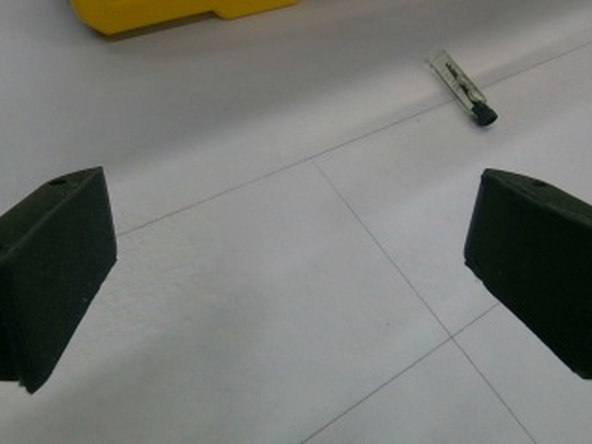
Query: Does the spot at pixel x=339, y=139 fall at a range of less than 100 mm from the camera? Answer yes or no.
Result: no
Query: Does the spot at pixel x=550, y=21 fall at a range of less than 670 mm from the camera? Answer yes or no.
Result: yes
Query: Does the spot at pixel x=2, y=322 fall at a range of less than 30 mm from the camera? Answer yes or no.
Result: no
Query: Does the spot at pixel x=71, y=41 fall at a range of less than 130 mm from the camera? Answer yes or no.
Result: no
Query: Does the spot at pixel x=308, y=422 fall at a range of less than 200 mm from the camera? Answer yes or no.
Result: yes
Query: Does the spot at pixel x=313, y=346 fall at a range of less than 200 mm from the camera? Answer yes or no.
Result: yes
